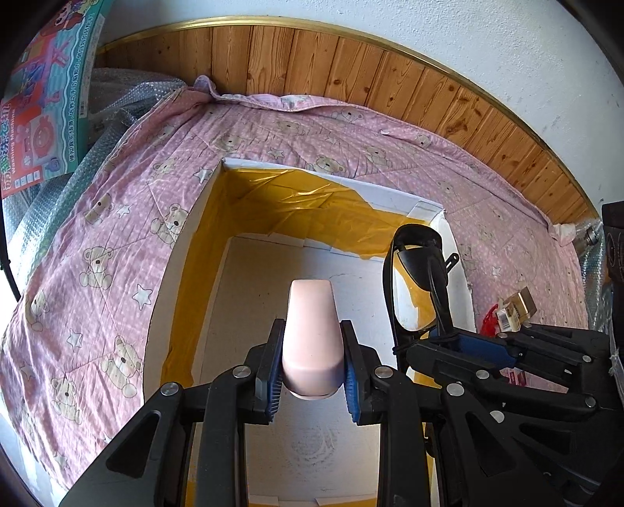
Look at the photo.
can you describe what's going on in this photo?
a black gripper is holding a smooth pale pink object above an open white box with shiny yellow-brown tape around its inside. the box sits on a pink quilted fabric, with a black strap hanging over one side. behind it there's wood paneling below a plain light wall.

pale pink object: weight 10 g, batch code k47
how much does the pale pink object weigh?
10 g

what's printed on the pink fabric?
it has teddy bears and stars printed on it.

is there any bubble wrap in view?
yes, there is

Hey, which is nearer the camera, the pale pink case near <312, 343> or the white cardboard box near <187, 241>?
The pale pink case

